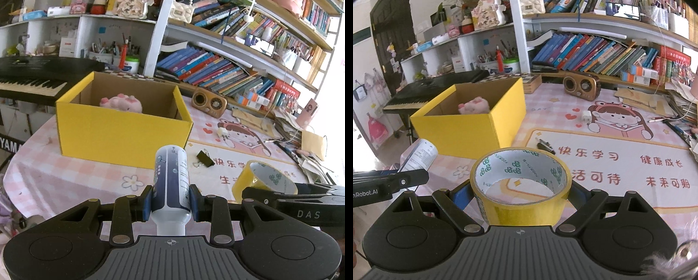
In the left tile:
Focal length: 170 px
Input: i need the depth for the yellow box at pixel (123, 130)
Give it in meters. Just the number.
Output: 0.276
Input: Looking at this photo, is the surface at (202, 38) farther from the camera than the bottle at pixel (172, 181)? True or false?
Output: True
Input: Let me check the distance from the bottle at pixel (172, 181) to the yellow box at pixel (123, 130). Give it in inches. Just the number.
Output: 6.8
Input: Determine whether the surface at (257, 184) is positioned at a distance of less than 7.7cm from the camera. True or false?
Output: False
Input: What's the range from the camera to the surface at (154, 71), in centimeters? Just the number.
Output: 75.0
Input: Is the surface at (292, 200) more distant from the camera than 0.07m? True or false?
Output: True
